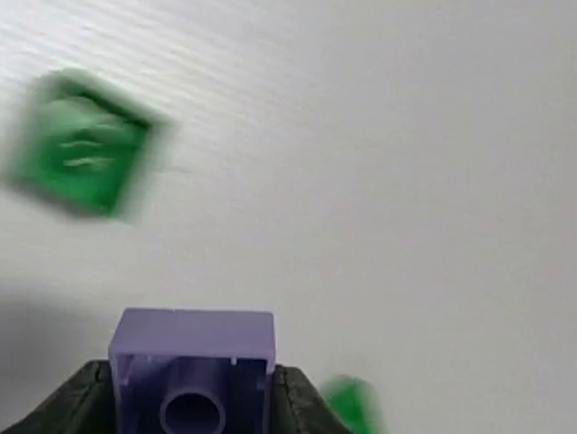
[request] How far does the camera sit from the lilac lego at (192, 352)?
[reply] 13.2 centimeters
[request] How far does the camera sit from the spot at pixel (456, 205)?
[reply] 29.9 centimeters
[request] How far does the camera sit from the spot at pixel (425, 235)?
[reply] 29.3 centimeters
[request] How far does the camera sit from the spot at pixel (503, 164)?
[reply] 30.9 centimeters
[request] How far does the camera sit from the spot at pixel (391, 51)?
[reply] 27.7 centimeters
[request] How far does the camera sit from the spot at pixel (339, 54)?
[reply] 26.6 centimeters
